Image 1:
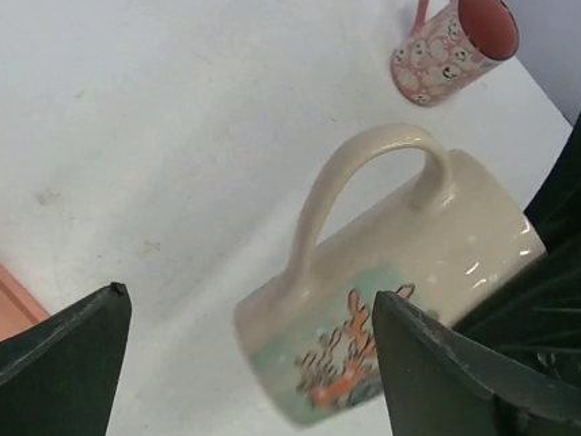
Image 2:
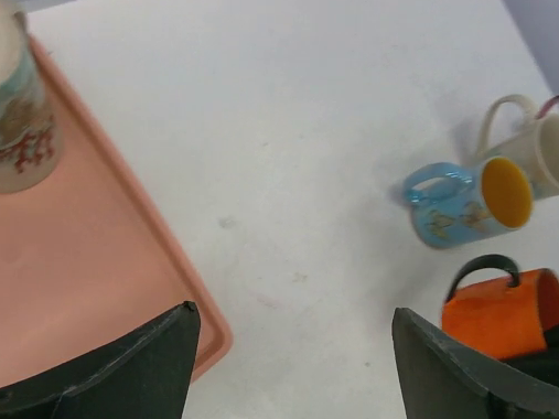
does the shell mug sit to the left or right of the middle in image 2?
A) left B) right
B

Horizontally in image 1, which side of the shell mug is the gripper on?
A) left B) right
A

